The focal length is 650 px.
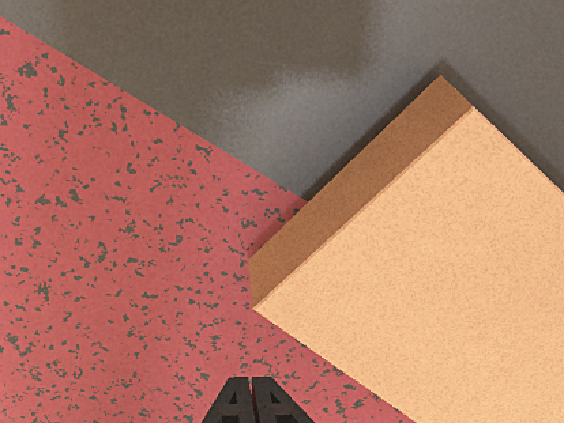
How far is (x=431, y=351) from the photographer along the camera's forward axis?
26.2 centimetres

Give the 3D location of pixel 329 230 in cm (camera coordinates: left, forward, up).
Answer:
(-1.6, 23.7, -0.7)

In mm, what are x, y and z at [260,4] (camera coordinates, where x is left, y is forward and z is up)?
(8, 227, 71)

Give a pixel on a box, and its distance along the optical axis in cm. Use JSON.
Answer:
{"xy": [485, 309], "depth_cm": 25.4}

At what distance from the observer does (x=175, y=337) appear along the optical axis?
0.29 meters

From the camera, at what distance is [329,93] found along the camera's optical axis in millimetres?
245

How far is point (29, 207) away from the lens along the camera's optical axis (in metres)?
0.26

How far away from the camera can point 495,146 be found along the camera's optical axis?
0.727ft

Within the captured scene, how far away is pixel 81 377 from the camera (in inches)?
11.82

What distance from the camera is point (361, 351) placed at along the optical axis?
0.26m

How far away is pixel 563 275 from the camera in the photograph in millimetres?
249
